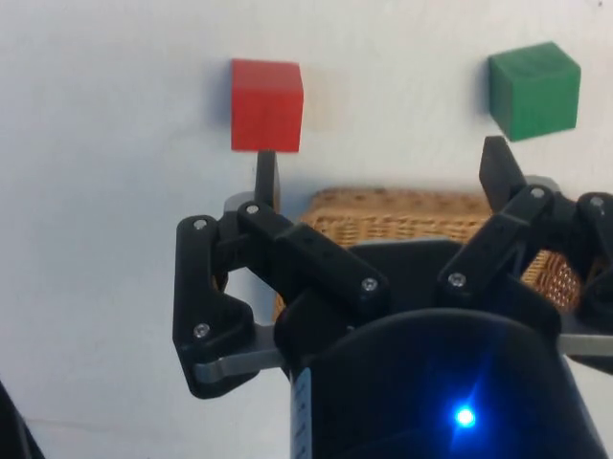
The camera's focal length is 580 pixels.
Prompt: A curtain drawn across the picture starting from the left side would cover which first, the red cube at x=268, y=105 or the green cube at x=534, y=89?
Response: The red cube.

Prompt: Using clock directions with 12 straight ahead, is the green cube at x=534, y=89 nearer 9 o'clock or 3 o'clock for someone behind the camera facing the same way?
Response: 3 o'clock.

